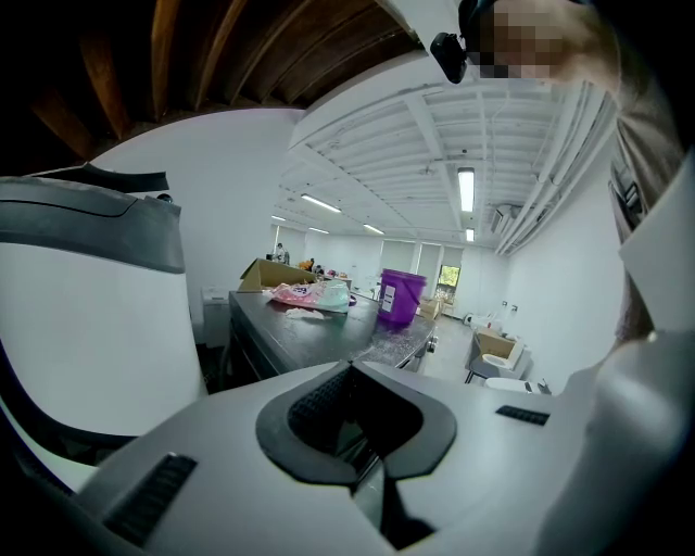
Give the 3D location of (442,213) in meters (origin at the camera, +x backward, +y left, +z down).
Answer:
(-3.225, -2.124, -1.503)

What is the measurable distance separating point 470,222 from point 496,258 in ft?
5.204

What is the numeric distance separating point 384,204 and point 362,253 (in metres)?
1.347

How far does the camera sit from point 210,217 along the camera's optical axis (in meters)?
0.964

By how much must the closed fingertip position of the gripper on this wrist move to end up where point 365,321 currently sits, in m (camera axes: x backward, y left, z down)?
(-0.368, -0.046, 0.070)

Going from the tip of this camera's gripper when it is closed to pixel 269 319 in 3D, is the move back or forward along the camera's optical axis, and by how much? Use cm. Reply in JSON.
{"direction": "forward", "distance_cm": 24.7}

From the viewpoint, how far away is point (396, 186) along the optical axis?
271.4 cm

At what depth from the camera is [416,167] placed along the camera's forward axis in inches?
80.16

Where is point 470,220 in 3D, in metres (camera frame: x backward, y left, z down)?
(-3.057, -2.759, -1.336)

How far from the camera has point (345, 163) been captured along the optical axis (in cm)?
234.3

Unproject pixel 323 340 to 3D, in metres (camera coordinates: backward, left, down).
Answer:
(-0.318, 0.049, 0.121)

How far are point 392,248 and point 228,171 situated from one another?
396.9 centimetres

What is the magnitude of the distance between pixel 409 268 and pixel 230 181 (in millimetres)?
4081

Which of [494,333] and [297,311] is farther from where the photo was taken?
[494,333]

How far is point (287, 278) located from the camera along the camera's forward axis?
1.112m

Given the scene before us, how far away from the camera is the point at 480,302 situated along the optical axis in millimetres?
3711

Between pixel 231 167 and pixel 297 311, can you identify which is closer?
pixel 297 311

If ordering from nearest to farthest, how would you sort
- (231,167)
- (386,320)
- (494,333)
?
(386,320) < (231,167) < (494,333)

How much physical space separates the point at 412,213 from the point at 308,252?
2.967 meters

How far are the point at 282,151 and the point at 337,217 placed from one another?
316.3 cm

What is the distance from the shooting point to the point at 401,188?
2.740 meters

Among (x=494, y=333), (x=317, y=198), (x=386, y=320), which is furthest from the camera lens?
(x=317, y=198)

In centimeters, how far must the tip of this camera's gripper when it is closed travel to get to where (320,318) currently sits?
34.0

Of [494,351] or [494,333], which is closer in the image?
[494,351]

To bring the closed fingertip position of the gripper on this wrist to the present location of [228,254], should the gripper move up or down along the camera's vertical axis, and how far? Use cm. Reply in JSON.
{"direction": "up", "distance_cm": 26.4}

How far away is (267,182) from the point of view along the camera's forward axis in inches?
50.34

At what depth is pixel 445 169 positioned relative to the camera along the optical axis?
1.610m
